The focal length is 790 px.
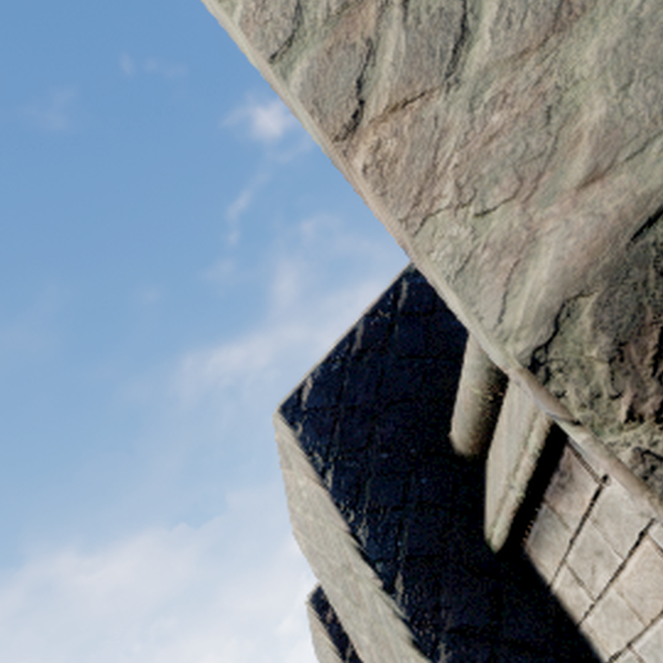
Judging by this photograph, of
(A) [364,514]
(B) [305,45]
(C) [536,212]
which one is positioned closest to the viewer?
(C) [536,212]

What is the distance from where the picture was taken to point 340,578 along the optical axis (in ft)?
11.3

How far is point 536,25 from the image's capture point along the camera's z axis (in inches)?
44.3

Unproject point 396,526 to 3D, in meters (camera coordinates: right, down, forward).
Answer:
(0.26, 0.73, 2.94)

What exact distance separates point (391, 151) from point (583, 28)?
344mm

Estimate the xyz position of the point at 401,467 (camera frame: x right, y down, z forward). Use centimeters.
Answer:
(29, 53, 308)

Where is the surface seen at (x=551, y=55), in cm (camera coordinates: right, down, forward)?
(32, -40, 110)

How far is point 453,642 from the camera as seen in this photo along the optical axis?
8.82 ft

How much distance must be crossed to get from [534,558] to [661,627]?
25.6 inches

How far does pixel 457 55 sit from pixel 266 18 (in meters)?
0.47

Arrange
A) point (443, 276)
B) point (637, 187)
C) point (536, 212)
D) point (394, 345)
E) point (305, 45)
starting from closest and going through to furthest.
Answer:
point (637, 187) < point (536, 212) < point (443, 276) < point (305, 45) < point (394, 345)

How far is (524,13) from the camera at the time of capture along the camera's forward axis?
1.14 metres

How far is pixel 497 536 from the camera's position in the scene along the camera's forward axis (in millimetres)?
2741

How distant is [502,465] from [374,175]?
1.53 metres

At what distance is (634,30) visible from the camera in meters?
1.03

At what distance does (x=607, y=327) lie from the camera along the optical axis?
1.04 metres

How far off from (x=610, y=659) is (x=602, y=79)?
2118 millimetres

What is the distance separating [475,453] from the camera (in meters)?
2.97

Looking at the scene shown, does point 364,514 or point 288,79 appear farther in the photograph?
point 364,514

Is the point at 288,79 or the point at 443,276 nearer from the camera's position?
the point at 443,276

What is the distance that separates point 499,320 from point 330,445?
211 cm

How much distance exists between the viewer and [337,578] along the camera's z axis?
11.5 ft
